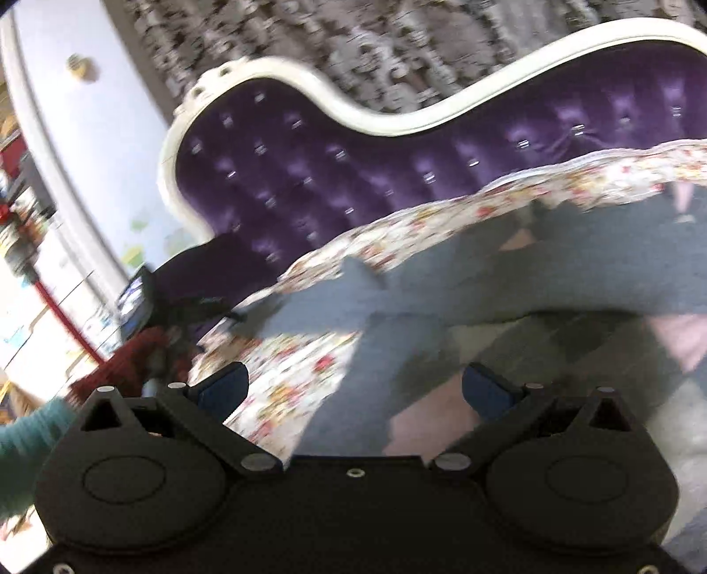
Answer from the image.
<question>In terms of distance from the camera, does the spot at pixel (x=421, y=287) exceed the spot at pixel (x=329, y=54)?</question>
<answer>no</answer>
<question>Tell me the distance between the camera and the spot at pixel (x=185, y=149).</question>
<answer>66.2 cm</answer>
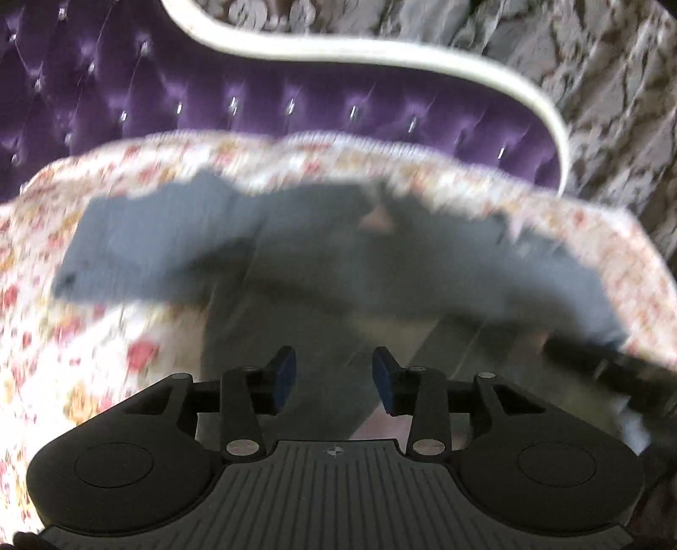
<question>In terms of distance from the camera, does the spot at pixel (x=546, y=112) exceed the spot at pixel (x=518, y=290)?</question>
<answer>yes</answer>
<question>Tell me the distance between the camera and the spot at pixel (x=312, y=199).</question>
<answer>29.3 cm</answer>
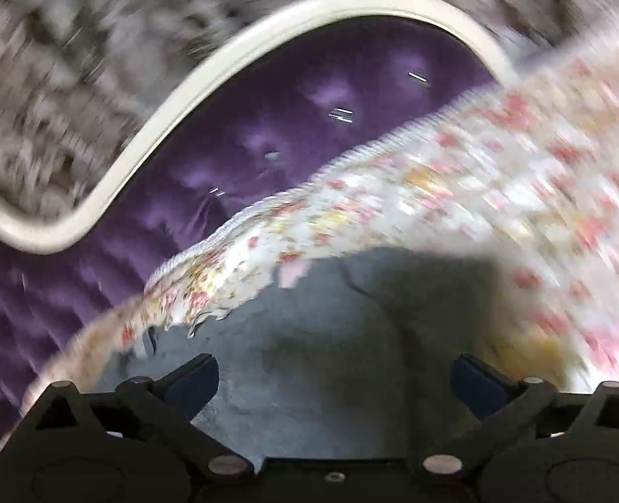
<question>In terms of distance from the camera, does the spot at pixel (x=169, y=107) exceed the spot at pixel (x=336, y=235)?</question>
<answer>yes</answer>
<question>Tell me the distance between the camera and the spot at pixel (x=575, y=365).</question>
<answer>11.9 cm</answer>
